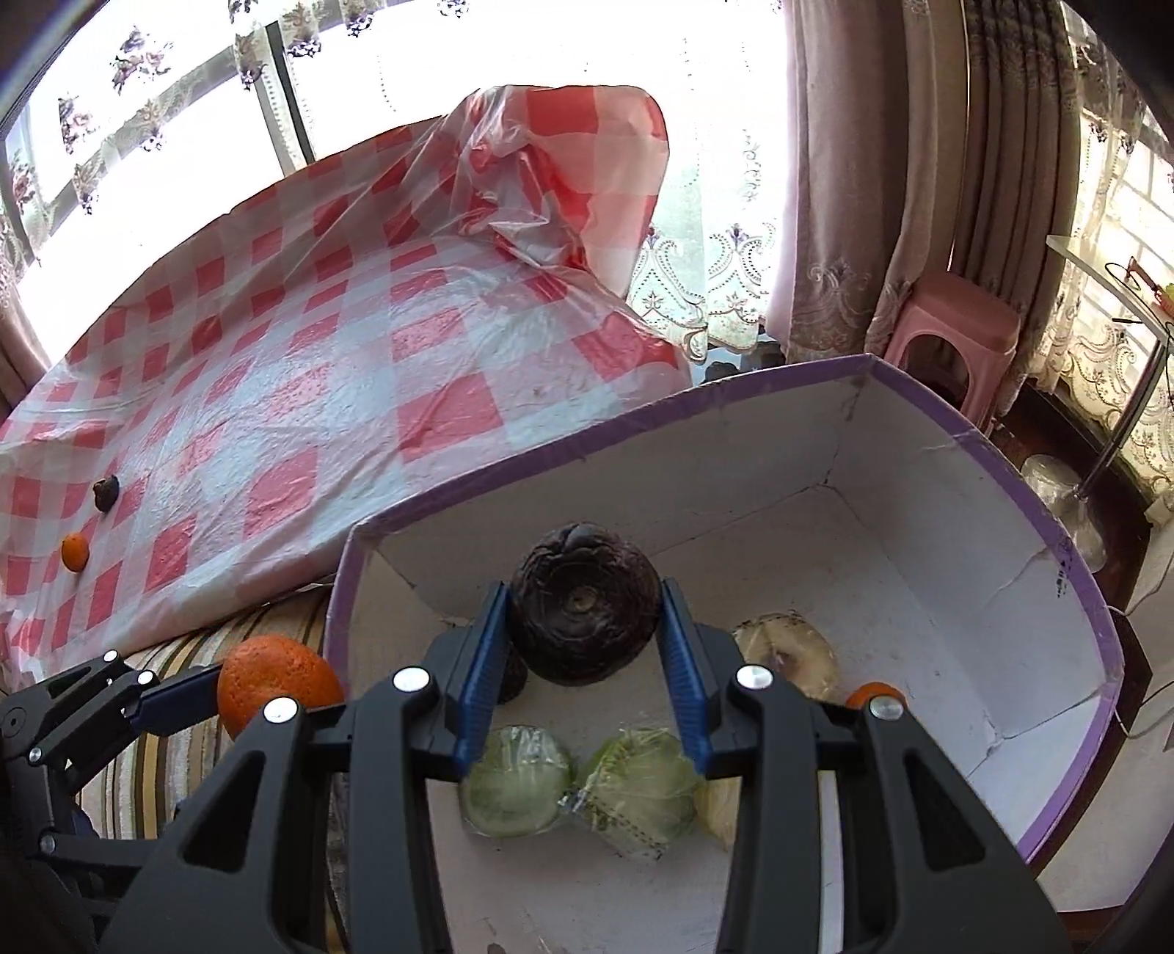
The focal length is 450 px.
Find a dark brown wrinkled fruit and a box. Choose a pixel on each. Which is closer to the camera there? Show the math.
Dark brown wrinkled fruit: at (585, 594), depth: about 10.8 cm
Box: at (829, 492), depth: about 29.5 cm
Comparison: 10.8 < 29.5
Closer: dark brown wrinkled fruit
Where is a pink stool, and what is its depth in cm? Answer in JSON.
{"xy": [952, 310], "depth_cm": 66.2}
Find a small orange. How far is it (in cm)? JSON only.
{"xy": [266, 667], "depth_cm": 10.0}
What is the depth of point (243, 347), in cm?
40.1
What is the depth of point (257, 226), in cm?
46.8
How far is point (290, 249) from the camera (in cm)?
48.2
